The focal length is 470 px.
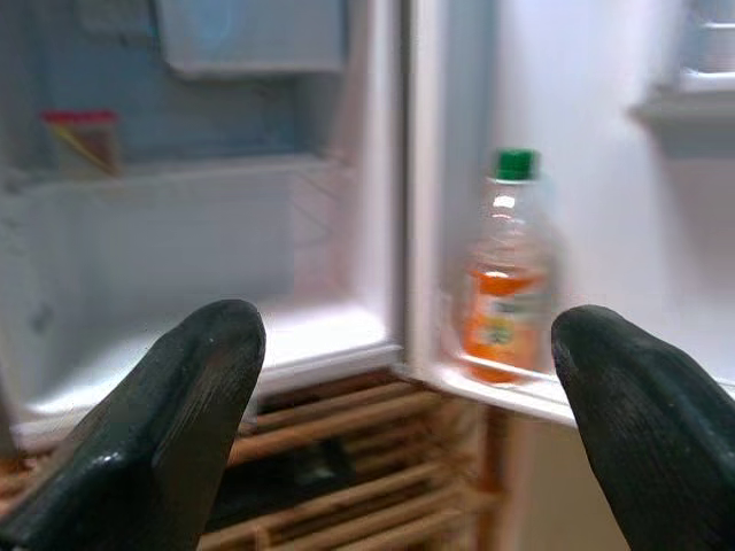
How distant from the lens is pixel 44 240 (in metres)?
0.451

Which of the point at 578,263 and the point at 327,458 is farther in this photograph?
the point at 327,458

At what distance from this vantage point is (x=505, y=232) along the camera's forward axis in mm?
375

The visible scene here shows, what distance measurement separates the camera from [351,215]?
23.91 inches

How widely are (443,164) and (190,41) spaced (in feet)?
0.910

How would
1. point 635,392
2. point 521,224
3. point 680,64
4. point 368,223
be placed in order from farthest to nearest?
point 368,223, point 521,224, point 680,64, point 635,392

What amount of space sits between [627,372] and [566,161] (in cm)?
32.7

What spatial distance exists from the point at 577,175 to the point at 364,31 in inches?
10.97

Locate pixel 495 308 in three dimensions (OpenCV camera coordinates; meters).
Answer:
(0.098, 0.024, 0.373)

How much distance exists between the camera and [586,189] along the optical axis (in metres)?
0.358

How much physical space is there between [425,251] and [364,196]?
173 millimetres

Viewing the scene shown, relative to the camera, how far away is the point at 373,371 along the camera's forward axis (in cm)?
54.3

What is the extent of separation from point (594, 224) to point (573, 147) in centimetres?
6.2

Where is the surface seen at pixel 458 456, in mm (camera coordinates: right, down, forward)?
(122, 252, 660)

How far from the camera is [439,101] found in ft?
1.236

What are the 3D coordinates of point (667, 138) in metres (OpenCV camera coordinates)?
(0.206, -0.099, 0.322)

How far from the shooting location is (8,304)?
1.223ft

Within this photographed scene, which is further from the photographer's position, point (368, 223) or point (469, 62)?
point (368, 223)

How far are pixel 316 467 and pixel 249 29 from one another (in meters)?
0.541

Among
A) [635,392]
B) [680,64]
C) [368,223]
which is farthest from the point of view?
[368,223]

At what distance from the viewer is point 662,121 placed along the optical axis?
0.322 m

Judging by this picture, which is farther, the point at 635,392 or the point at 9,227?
the point at 9,227

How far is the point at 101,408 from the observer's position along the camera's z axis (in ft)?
0.204
